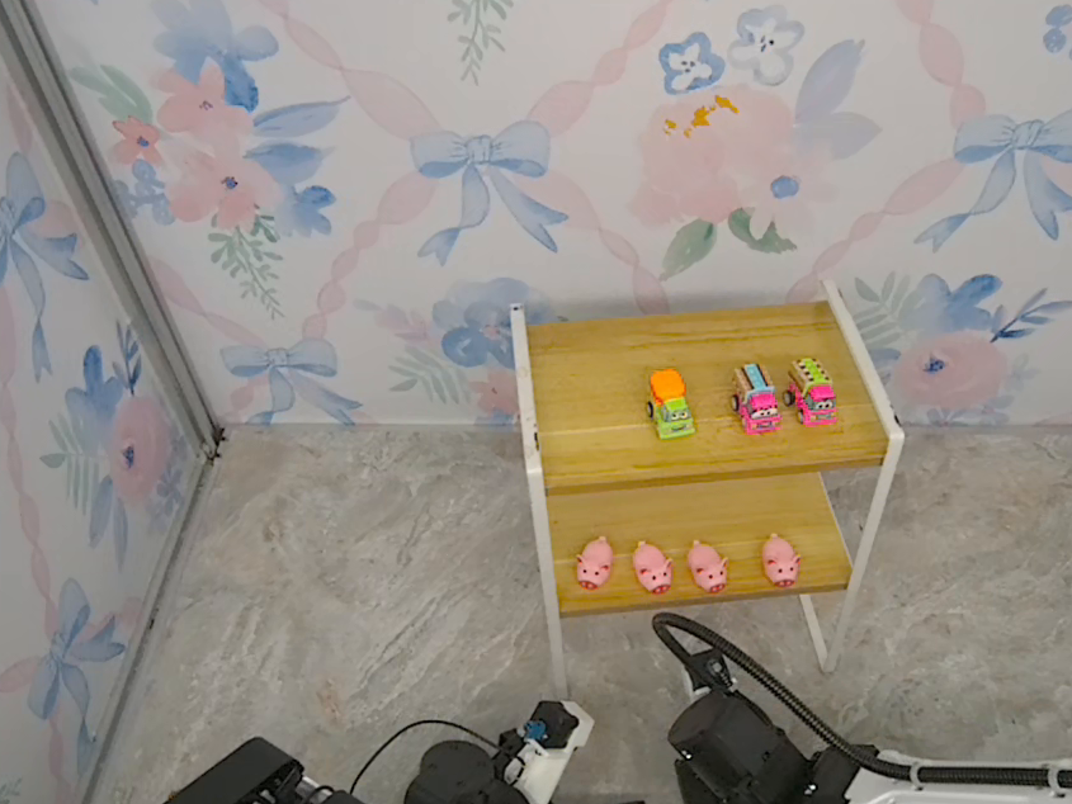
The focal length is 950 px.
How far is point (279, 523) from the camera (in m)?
1.136
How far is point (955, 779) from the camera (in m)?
0.579
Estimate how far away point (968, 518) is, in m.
1.142
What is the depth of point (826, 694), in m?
0.993
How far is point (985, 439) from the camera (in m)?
1.221
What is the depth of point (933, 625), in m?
1.045
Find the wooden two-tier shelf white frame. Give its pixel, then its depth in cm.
(713, 454), 75.3 cm
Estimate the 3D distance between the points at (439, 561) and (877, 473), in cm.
54.0
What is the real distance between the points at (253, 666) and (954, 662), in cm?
75.2
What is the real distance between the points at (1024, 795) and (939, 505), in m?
0.666
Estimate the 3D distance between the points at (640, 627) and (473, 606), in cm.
18.8
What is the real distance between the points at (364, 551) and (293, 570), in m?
0.083
